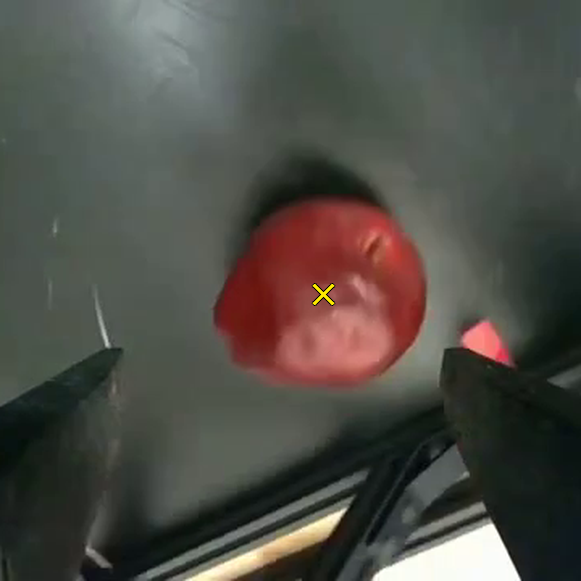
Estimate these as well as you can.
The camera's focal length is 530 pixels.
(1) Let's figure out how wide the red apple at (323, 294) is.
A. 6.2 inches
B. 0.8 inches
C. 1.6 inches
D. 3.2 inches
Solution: D
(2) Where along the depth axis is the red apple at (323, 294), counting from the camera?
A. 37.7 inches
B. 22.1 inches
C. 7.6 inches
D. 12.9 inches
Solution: C
